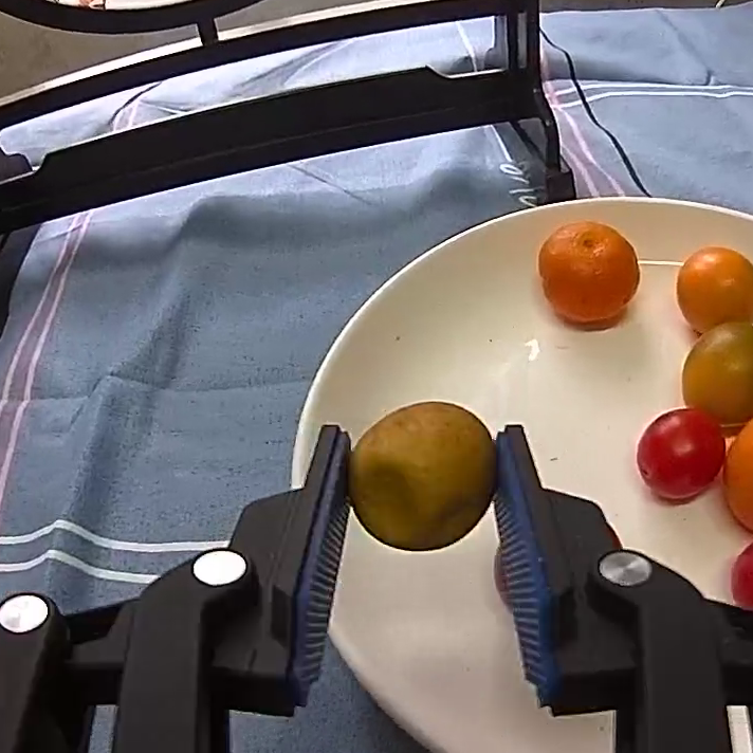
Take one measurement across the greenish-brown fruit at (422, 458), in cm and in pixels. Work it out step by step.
True size ≈ 2.7 cm
Edge pixels: (422, 402), (422, 551)
Size in pixels = 551 − 402 = 149 px
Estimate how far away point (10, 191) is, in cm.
34.7
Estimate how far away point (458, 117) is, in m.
0.368
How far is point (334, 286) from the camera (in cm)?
32.3
